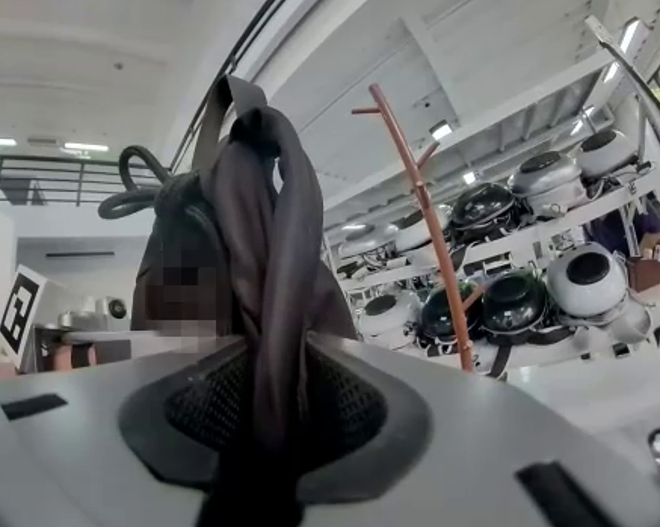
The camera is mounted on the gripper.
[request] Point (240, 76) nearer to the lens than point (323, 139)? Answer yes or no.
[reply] yes
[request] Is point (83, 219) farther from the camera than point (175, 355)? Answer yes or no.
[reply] yes
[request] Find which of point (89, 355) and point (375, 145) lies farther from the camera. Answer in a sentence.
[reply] When point (89, 355) and point (375, 145) are compared by camera distance, the farther is point (375, 145).
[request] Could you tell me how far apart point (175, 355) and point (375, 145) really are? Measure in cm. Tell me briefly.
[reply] Straight-line distance, point (175, 355) to point (375, 145): 313 centimetres.
